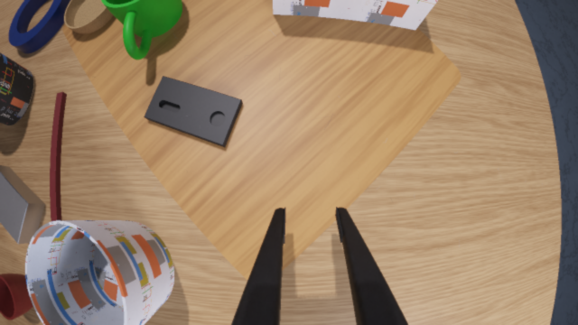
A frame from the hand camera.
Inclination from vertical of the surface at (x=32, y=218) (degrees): 0°
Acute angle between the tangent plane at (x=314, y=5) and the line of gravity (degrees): 0°
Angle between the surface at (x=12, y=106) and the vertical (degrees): 0°
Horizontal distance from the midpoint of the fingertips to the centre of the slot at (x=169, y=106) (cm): 14.2 cm
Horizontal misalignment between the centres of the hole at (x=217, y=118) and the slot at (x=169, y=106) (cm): 4.6 cm
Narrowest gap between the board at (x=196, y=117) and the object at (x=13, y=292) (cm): 23.5 cm
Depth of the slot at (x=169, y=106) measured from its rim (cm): 0.7 cm
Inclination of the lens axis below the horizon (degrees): 82°
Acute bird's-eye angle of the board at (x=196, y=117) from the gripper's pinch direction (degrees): 19°
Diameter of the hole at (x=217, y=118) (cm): 1.3 cm
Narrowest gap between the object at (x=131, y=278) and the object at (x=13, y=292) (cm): 10.4 cm
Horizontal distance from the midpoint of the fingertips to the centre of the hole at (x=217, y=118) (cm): 10.0 cm
